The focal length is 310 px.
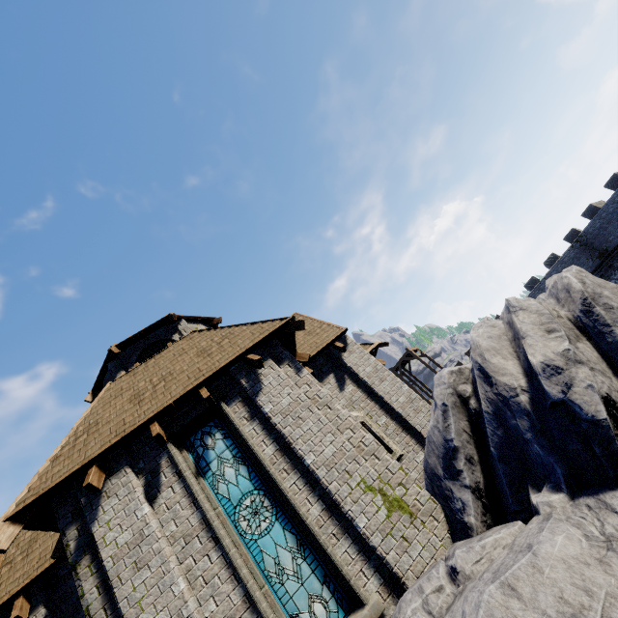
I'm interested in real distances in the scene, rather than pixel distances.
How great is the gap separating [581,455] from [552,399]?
87 cm

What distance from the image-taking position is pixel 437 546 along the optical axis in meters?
5.65

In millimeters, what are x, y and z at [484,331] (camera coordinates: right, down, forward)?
(3964, 513, 6988)

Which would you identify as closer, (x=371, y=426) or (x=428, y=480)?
(x=428, y=480)

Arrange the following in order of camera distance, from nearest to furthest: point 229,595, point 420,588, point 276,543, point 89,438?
point 420,588
point 229,595
point 276,543
point 89,438

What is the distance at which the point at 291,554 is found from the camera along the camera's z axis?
593 centimetres

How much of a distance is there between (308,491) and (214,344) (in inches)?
187

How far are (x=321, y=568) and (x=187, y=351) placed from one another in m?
6.43

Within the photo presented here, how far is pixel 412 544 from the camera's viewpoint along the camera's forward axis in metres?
5.68

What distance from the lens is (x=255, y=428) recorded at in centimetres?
723

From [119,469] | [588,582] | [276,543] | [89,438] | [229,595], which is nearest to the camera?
[588,582]

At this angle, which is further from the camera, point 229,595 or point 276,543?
point 276,543

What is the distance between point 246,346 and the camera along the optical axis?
26.8ft

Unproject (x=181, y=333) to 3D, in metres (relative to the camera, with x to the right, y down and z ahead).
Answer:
(-5.59, 1.08, 13.51)

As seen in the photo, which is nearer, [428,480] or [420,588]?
[420,588]

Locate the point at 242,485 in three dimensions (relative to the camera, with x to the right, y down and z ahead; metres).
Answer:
(-1.43, 3.80, 6.67)

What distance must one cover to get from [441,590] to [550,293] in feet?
20.3

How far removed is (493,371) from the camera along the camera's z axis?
632cm

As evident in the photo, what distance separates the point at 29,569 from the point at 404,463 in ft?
33.8

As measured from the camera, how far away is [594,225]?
25.8 m

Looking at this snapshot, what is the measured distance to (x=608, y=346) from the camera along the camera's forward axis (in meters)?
5.57

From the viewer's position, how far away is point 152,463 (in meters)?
6.80

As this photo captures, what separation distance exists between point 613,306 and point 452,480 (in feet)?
14.7
